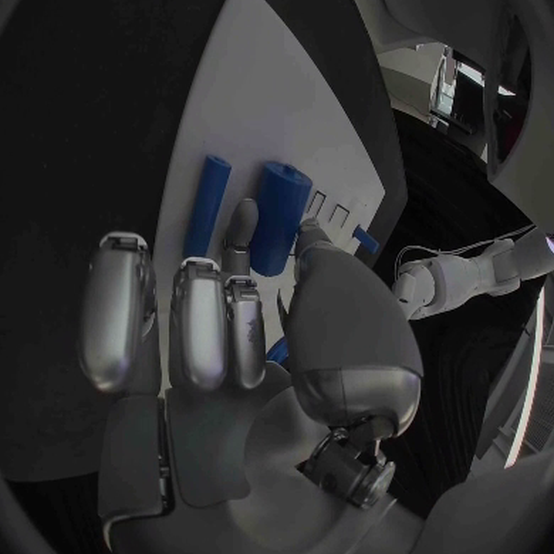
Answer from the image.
Prompt: What depth would a depth sensor at the camera report for the fat blue cylinder at x=280, y=218?
A. 25.1 cm
B. 12.1 cm
Response: B.

Prompt: Compared with the board at x=232, y=98, is the surface at x=375, y=87 closer to the camera?
A. Yes
B. No
Response: B.

Prompt: Find the depth of the surface at x=219, y=165.
A. 8.5 cm
B. 18.0 cm
Response: A.

Prompt: Checking: how far is the surface at x=388, y=122 from my camera right now?
A. 3.4 cm
B. 6.4 cm
C. 22.3 cm
D. 11.9 cm
Response: C.

Prompt: Tell me the distance between the thinner blue peg at x=206, y=206 and the board at x=232, y=98.
A. 11.8 cm
B. 4.9 cm
C. 7.6 cm
D. 3.1 cm
Response: B.

Prompt: Distance of the surface at x=206, y=199 from camera < 4.9 cm?
A. No
B. Yes
Response: A.

Prompt: Which is nearer to us in this shot, the thinner blue peg at x=206, y=206 or the surface at x=384, y=156?
A. the surface at x=384, y=156
B. the thinner blue peg at x=206, y=206
Response: B.

